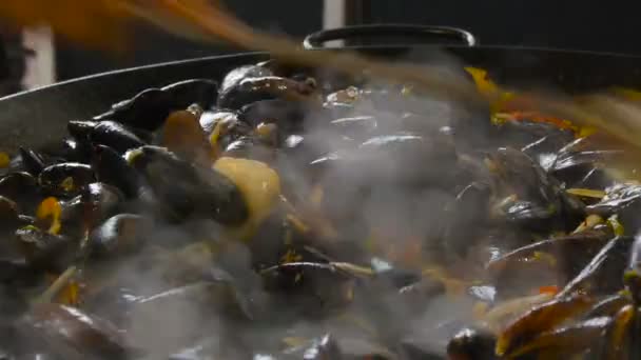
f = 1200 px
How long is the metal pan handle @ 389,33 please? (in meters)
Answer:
0.113 meters.
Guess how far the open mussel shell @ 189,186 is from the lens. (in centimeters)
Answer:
56.0 centimeters.
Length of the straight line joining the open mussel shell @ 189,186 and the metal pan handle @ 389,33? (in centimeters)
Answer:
28.8 centimeters.
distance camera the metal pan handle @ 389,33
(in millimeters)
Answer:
806 millimeters.
